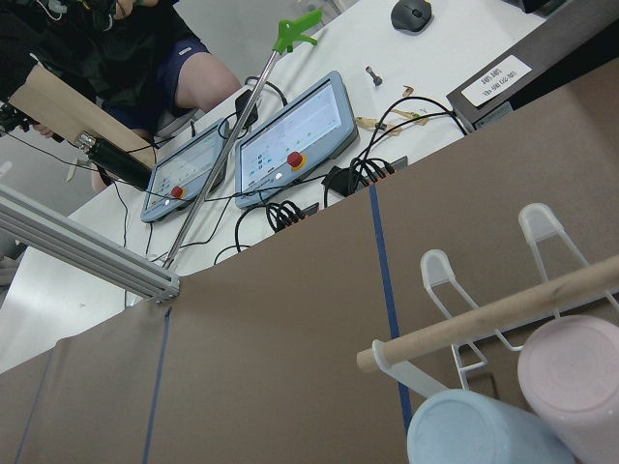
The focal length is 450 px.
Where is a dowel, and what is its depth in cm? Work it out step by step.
Location: (587, 282)
Edges: (499, 300), (508, 324)
Size in pixels = √((508 − 499)² + (324 − 300)²) = 26 px
Actual size ≈ 1.3 cm
Depth = focal length × actual size / size in pixels = 450 × 1.3 / 26 = 22.5 cm
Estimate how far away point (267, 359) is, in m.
0.562
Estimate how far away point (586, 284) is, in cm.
21.7
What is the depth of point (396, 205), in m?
0.554
